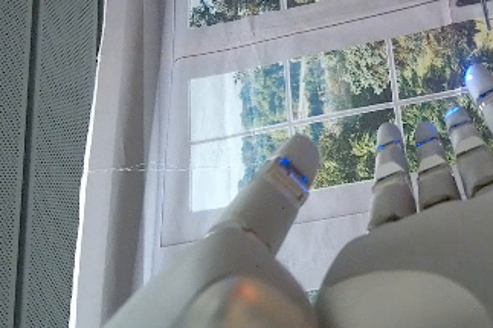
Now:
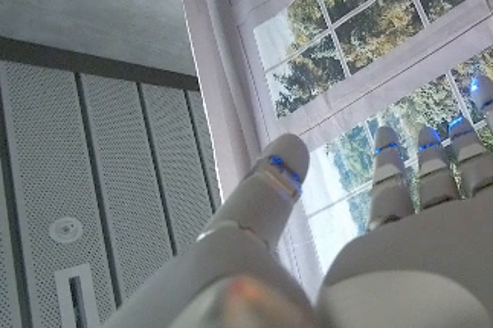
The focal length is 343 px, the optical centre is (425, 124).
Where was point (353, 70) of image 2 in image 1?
[290, 4]
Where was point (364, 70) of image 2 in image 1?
[302, 8]
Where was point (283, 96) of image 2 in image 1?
[203, 5]
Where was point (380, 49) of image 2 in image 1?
out of view
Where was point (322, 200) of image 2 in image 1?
[215, 131]
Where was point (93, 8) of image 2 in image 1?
out of view
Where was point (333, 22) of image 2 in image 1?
out of view
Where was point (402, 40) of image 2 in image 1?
out of view
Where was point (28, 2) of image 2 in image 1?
out of view
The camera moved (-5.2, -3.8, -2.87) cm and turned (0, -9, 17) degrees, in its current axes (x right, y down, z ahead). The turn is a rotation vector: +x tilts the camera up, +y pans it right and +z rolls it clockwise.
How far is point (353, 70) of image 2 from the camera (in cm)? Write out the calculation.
Same point in image 1: (290, 4)
Lens distortion: small, but non-square pixels can throw off triangulation
Depth ≈ 72.6 cm
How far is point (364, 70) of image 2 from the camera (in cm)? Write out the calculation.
Same point in image 1: (302, 8)
Lens distortion: small, but non-square pixels can throw off triangulation
Depth ≈ 71.7 cm
